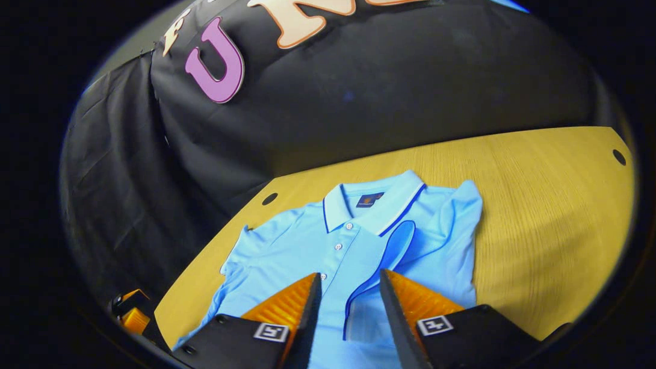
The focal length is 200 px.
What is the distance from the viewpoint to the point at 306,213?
0.354 metres

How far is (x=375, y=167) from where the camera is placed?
0.395 metres

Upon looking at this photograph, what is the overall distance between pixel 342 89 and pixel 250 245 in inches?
15.83

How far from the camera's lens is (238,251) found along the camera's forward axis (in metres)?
0.350

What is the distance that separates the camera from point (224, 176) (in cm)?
70.8

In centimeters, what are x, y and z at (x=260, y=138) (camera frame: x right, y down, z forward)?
(-20.0, -15.4, 52.6)

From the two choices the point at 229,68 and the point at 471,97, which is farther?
the point at 229,68

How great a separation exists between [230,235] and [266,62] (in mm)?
496

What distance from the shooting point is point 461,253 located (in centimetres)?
13.1

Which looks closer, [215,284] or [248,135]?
[215,284]

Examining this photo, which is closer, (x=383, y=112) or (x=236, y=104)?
(x=383, y=112)

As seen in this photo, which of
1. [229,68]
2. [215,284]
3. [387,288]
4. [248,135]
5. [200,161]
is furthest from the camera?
[200,161]

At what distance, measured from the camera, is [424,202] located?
0.786 feet

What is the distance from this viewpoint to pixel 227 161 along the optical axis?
657 mm

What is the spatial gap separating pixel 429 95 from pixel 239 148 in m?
0.570

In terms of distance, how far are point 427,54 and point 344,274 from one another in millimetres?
409

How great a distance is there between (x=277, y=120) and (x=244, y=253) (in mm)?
367

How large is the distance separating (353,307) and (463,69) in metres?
0.429

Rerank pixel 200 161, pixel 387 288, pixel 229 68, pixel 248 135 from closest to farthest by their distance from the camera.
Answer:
pixel 387 288 < pixel 229 68 < pixel 248 135 < pixel 200 161

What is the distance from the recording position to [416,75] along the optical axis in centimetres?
27.0

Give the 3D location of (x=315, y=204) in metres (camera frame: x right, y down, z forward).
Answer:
(-0.024, 0.045, 0.369)

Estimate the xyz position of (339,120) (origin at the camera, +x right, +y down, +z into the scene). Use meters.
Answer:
(0.022, -0.163, 0.407)

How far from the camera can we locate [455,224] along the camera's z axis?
0.157 meters
